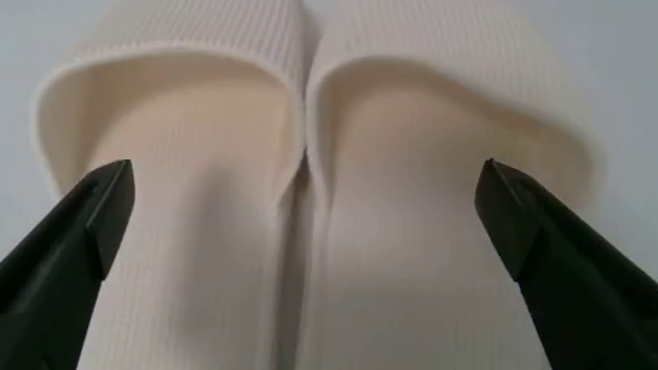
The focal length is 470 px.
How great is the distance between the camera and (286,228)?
0.161m

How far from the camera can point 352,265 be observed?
0.150 metres

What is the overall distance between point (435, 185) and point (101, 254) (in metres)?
0.112

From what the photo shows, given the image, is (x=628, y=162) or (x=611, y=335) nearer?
(x=611, y=335)

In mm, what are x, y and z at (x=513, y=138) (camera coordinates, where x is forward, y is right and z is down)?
(169, 63, -16)

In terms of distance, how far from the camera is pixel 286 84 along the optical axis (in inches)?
5.98

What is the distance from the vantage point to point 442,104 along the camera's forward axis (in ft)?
0.563

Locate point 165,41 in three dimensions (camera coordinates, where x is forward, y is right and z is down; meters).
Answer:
(0.141, -0.051, -0.045)

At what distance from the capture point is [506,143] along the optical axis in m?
0.169

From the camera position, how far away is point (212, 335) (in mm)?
137

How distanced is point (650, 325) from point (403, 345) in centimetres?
7.0

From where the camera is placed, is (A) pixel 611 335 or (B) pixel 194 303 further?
(B) pixel 194 303

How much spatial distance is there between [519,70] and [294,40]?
0.076m

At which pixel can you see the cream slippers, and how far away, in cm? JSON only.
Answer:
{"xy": [308, 128], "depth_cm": 15.7}

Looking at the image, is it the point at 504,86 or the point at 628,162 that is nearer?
the point at 504,86

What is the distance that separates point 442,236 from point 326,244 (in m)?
0.038

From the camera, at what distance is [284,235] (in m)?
0.158

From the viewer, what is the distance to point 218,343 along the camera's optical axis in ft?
0.445
